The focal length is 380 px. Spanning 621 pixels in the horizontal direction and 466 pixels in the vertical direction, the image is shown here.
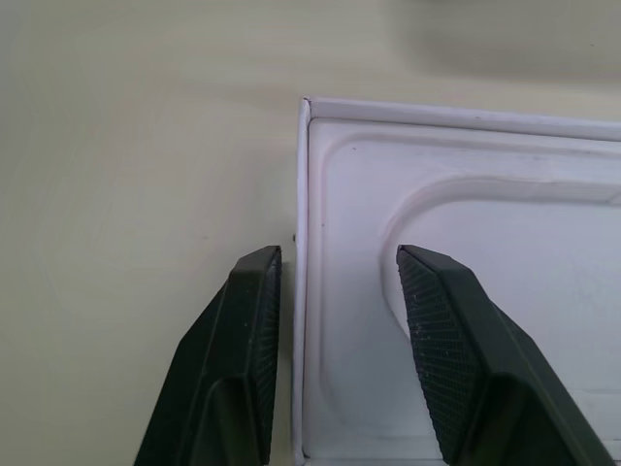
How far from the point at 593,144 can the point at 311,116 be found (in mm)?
87

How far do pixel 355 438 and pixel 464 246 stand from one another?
0.061 m

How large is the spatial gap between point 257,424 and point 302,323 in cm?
3.1

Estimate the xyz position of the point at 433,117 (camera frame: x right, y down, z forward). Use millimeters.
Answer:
(37, -33, 110)

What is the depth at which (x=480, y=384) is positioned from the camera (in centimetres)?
5.8

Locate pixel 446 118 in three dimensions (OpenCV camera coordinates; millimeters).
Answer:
(41, -33, 110)

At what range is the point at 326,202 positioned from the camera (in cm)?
10.3

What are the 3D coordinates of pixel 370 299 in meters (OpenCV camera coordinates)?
(0.016, 0.017, 0.097)

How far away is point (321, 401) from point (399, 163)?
6.6 centimetres

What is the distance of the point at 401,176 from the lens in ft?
0.352

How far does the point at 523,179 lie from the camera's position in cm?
11.1

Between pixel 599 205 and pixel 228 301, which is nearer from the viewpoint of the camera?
pixel 228 301

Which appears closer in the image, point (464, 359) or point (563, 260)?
point (464, 359)

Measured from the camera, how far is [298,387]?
86 millimetres

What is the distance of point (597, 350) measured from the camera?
102mm

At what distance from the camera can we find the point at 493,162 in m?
0.111

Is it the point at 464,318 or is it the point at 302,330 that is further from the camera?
the point at 302,330

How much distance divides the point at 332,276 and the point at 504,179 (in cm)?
5.9

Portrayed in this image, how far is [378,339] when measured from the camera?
0.305ft

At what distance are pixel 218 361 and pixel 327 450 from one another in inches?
1.57

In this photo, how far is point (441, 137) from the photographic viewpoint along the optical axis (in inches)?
4.36
